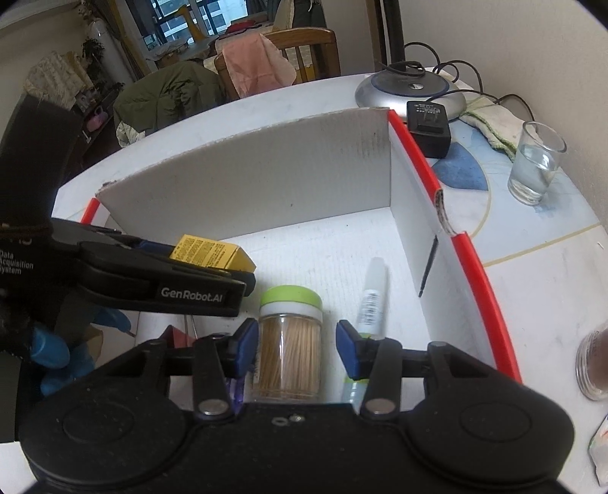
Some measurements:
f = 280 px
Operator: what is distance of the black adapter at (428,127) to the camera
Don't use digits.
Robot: eleven inches
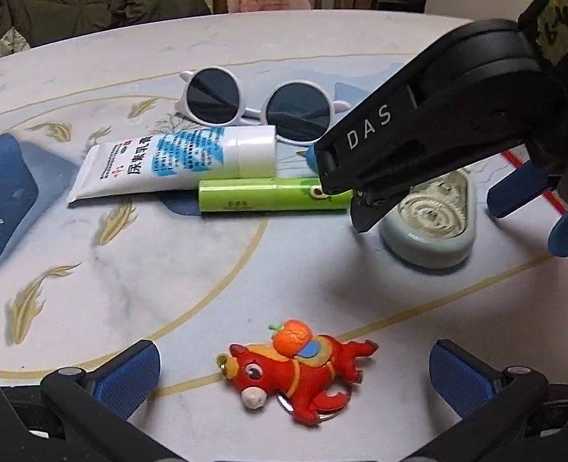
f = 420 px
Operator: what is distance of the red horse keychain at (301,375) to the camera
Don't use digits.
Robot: six inches
